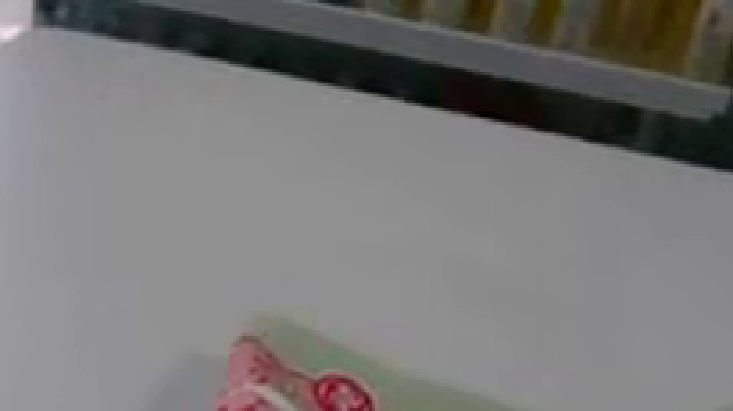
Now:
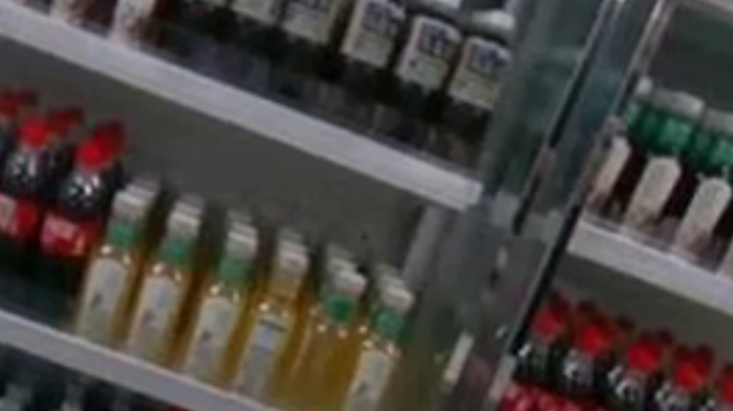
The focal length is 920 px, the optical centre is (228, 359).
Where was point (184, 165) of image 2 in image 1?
out of view
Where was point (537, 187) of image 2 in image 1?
out of view
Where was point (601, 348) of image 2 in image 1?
out of view
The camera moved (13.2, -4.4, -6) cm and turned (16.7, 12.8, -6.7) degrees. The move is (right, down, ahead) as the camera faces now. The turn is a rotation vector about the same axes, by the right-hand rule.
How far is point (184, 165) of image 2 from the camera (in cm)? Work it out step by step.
Same point in image 1: out of view, so can't triangulate
Depth by eye ≈ 142.6 cm
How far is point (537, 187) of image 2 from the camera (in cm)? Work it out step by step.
Same point in image 1: out of view, so can't triangulate
Depth by eye ≈ 103.1 cm
